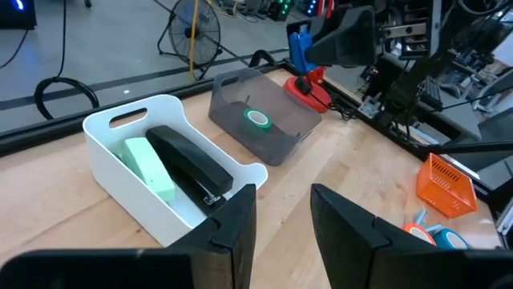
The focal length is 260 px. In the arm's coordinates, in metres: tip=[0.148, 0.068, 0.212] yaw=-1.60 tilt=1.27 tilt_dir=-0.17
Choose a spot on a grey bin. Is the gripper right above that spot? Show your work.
Grey bin: pixel (276, 140)
Where the gripper would land: below the image
Offset right in the image ≈ 0.093 m
Offset up in the image ≈ 0.280 m
Image right, in the arm's axes = (cos(yaw), sin(yaw)) = (cos(-1.60), sin(-1.60)) = (-0.029, -1.000)
Image up, in the arm's axes = (-sin(yaw), cos(yaw)) = (1.000, -0.029)
Move = offset right × image right + offset up × image up = 0.093 × (-0.029, -1.000) + 0.280 × (1.000, -0.029) = (0.277, -0.101) m
Target = tip + move = (0.148, 0.068) + (0.277, -0.101) = (0.425, -0.033) m
Distance to move = √(0.277² + (-0.101)²) = 0.295 m
Lined up (within 0.02 m)? 0.295 ≥ 0.02, so no
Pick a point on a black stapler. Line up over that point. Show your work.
Black stapler: pixel (191, 164)
Where the gripper would land: below the image
Offset right in the image ≈ -0.032 m
Offset up in the image ≈ 0.172 m
Image right, in the arm's axes = (cos(yaw), sin(yaw)) = (cos(-1.60), sin(-1.60)) = (-0.029, -1.000)
Image up, in the arm's axes = (-sin(yaw), cos(yaw)) = (1.000, -0.029)
Move = offset right × image right + offset up × image up = -0.032 × (-0.029, -1.000) + 0.172 × (1.000, -0.029) = (0.173, 0.027) m
Target = tip + move = (0.148, 0.068) + (0.173, 0.027) = (0.321, 0.095) m
Distance to move = √(0.173² + 0.027²) = 0.175 m
Lined up before moving (within 0.02 m)? 0.175 ≥ 0.02, so no
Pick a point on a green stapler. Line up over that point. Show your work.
Green stapler: pixel (150, 166)
Where the gripper would land: below the image
Offset right in the image ≈ -0.077 m
Offset up in the image ≈ 0.149 m
Image right, in the arm's axes = (cos(yaw), sin(yaw)) = (cos(-1.60), sin(-1.60)) = (-0.029, -1.000)
Image up, in the arm's axes = (-sin(yaw), cos(yaw)) = (1.000, -0.029)
Move = offset right × image right + offset up × image up = -0.077 × (-0.029, -1.000) + 0.149 × (1.000, -0.029) = (0.151, 0.073) m
Target = tip + move = (0.148, 0.068) + (0.151, 0.073) = (0.299, 0.141) m
Distance to move = √(0.151² + 0.073²) = 0.168 m
Lined up before moving (within 0.02 m)? 0.168 ≥ 0.02, so no
